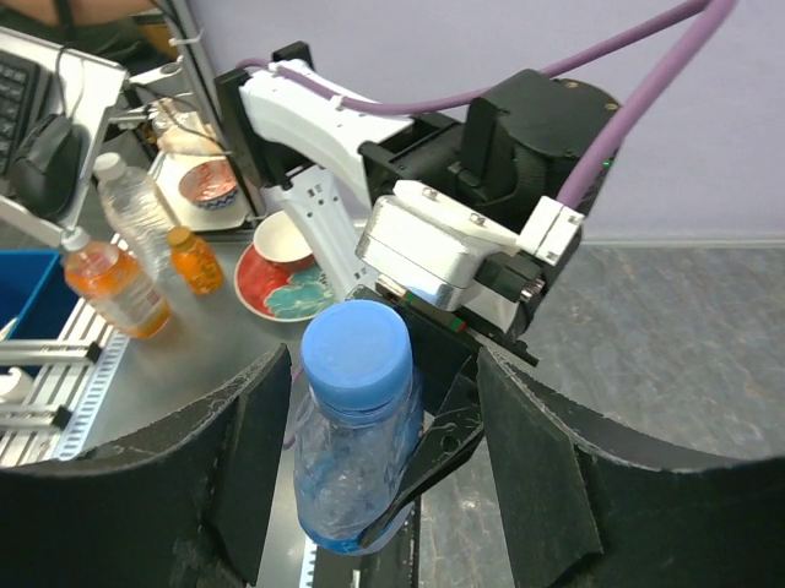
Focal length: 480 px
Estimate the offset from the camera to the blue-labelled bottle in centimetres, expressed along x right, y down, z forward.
(-0.8, 3.3, 13.5)
